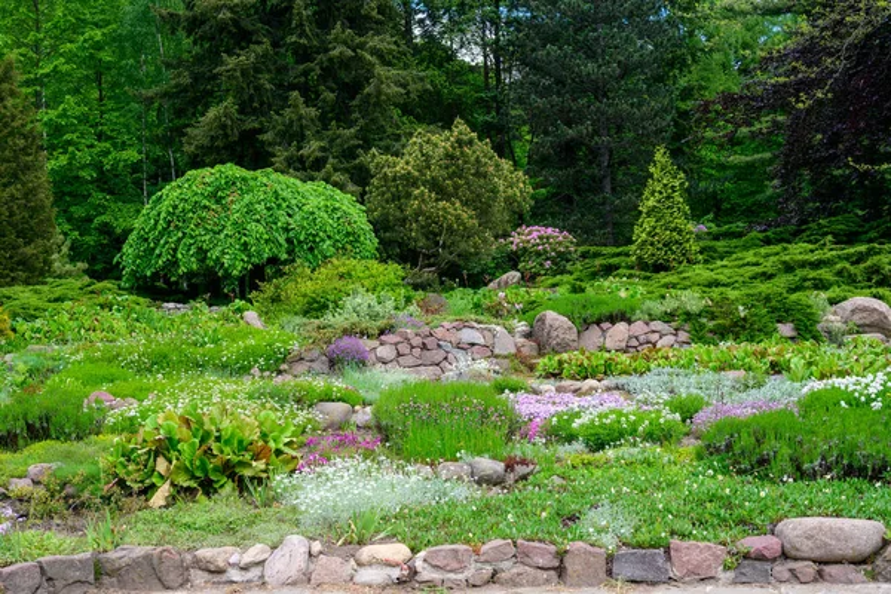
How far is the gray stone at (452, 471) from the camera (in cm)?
607.8
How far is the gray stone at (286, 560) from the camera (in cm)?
475.8
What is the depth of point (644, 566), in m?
4.598
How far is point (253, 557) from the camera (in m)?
4.820
